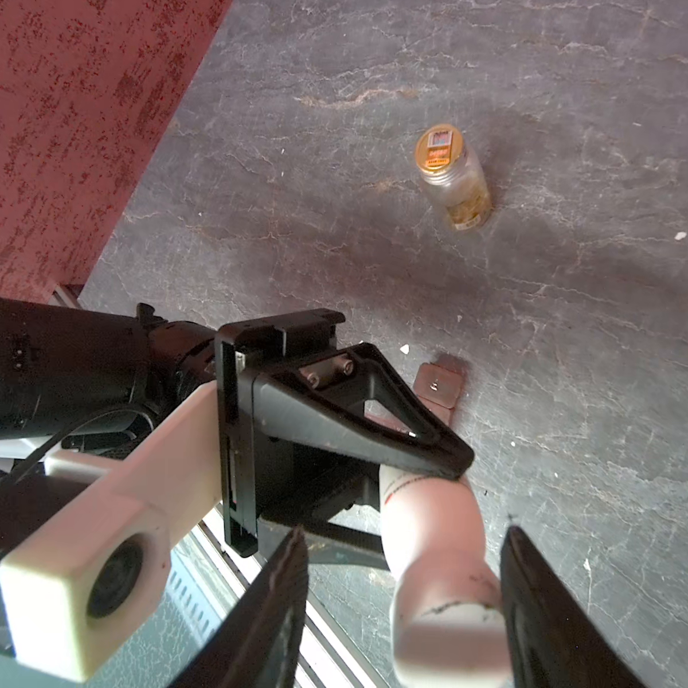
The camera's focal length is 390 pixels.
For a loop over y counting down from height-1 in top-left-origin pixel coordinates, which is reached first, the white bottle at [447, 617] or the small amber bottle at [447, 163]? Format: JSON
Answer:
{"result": "the white bottle"}
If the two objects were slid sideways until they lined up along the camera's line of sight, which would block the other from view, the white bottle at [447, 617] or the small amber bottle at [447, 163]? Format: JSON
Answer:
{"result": "the white bottle"}
